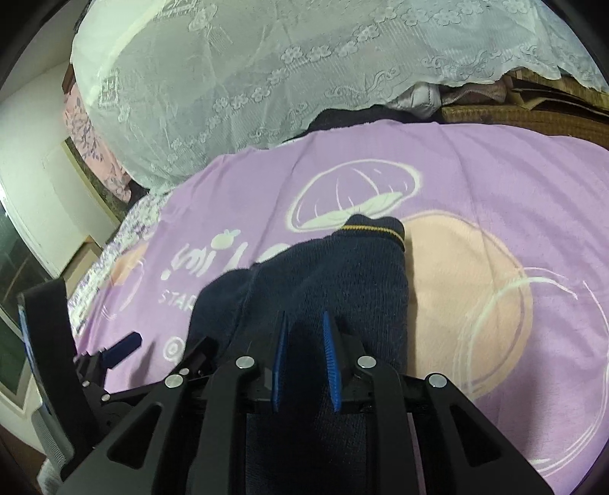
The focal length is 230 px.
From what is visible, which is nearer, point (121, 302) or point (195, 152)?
point (121, 302)

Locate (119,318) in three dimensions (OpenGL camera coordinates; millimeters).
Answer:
(-309, -99, -288)

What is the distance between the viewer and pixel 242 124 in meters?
0.519

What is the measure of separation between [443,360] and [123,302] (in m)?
0.454

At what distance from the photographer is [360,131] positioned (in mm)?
340

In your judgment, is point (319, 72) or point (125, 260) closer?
point (319, 72)

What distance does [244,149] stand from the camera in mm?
506

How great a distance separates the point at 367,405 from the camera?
69mm

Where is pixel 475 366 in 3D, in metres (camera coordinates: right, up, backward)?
(0.101, -0.064, -0.101)

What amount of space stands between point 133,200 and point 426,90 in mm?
1452

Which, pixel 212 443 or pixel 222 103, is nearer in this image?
pixel 212 443

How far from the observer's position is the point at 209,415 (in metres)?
0.054

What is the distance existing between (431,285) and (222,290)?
16.9 centimetres

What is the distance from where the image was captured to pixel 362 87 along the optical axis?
379mm

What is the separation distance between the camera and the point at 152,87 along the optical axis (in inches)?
17.05

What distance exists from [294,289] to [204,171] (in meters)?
0.511

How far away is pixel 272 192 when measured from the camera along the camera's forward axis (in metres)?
0.328
